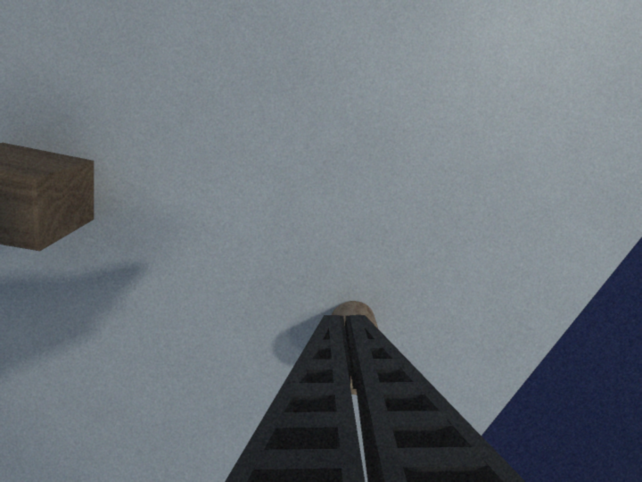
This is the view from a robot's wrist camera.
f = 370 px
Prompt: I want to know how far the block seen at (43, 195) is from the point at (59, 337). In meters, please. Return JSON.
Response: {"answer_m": 0.156}

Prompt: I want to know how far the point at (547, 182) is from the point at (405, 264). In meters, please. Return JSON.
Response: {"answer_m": 0.122}

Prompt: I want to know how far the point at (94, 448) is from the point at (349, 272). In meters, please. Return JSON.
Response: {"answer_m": 0.300}

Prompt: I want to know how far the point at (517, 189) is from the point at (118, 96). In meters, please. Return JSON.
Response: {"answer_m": 0.288}

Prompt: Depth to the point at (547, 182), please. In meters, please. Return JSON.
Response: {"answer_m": 0.276}

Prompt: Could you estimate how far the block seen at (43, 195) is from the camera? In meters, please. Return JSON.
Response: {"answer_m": 0.207}

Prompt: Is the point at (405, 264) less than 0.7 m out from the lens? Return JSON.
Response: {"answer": true}

